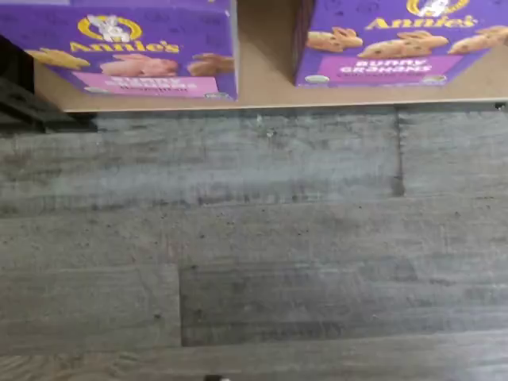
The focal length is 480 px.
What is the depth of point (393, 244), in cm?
50.2
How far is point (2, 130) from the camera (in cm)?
49.8
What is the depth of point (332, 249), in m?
0.501
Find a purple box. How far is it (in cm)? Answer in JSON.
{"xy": [157, 48], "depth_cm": 29.8}
